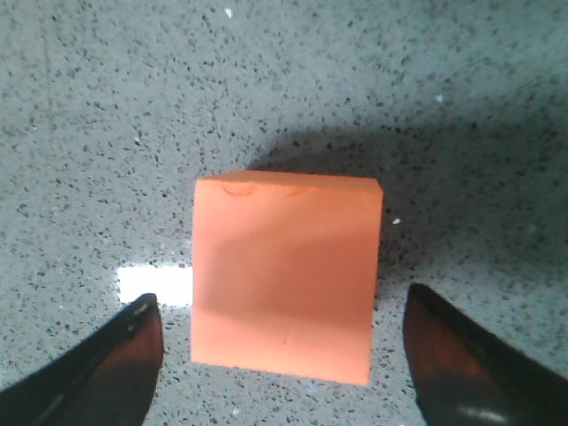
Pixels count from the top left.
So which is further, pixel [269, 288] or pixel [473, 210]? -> Pixel [473, 210] is farther.
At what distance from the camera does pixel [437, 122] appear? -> It's about 18.4 centimetres away.
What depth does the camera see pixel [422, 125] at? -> Roughly 18.5 centimetres from the viewpoint.
